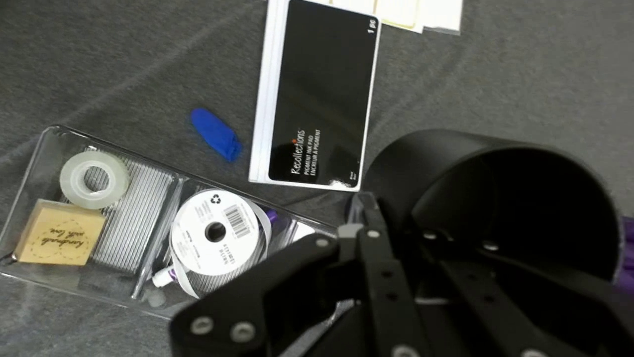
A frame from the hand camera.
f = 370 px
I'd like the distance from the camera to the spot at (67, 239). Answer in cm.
32.3 centimetres.
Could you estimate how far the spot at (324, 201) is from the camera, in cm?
Looks like 40.9 centimetres.
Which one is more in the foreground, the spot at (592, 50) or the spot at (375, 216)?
The spot at (375, 216) is closest.
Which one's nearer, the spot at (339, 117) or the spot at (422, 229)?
The spot at (422, 229), by the look of it.
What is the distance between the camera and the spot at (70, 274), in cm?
Maybe 34.8 centimetres.
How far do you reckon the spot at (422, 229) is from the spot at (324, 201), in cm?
Roughly 27.8 centimetres in a straight line.
